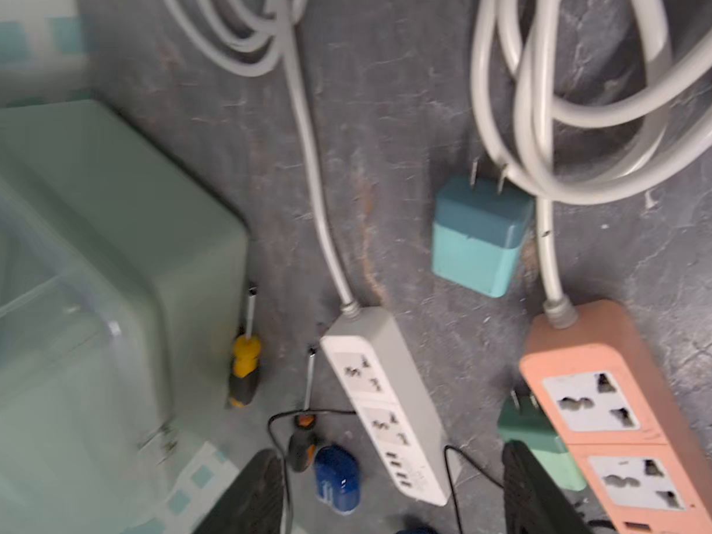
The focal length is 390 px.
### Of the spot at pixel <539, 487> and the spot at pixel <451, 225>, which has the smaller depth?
The spot at pixel <539, 487> sits closer.

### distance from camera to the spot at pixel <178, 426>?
Somewhere near 409 mm.

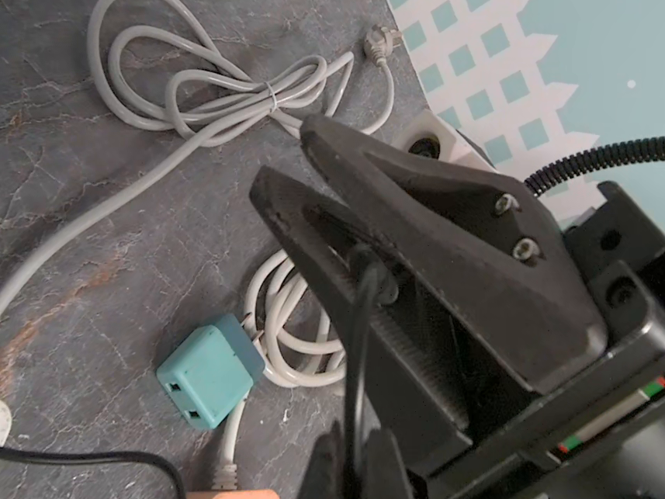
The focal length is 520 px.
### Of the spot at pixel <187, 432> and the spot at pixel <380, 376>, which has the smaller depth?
The spot at pixel <380, 376> sits closer.

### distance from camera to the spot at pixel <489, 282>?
Somewhere near 122 mm.

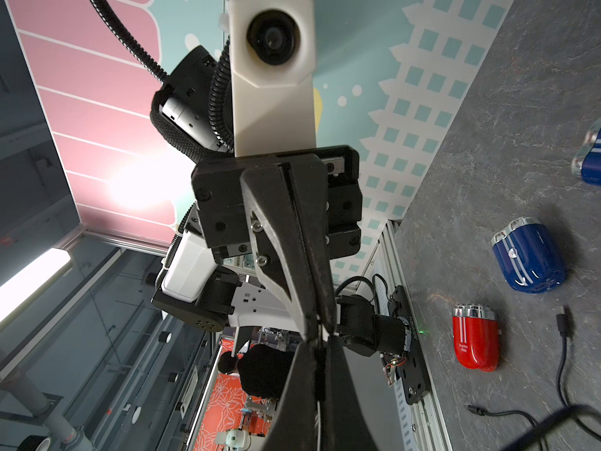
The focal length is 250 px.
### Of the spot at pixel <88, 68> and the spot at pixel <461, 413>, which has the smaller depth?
The spot at pixel <461, 413> sits closer.

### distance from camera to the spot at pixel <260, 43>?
Somewhere near 115 mm.

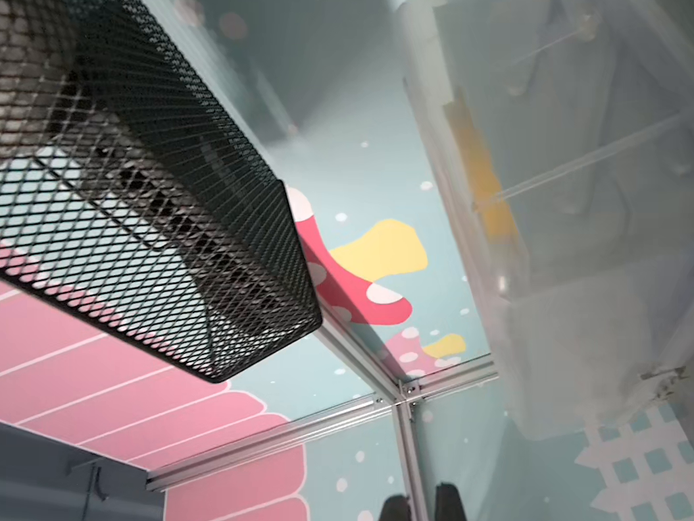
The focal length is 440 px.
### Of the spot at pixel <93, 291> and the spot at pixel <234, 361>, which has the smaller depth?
The spot at pixel <93, 291> sits closer.

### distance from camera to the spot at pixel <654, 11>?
Somewhere near 172 mm.

